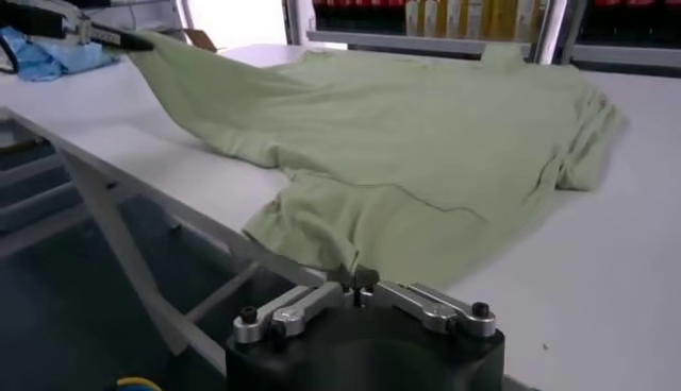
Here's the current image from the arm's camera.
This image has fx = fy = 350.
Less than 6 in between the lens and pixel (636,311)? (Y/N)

N

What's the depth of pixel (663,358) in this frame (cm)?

Depth: 18 cm.

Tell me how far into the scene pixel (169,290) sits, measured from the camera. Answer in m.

Roughly 1.12 m.

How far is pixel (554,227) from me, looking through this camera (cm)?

About 27 cm from the camera.

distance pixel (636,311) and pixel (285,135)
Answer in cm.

Looks like 34 cm.

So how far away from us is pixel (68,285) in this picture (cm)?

Roughly 119 cm from the viewpoint.

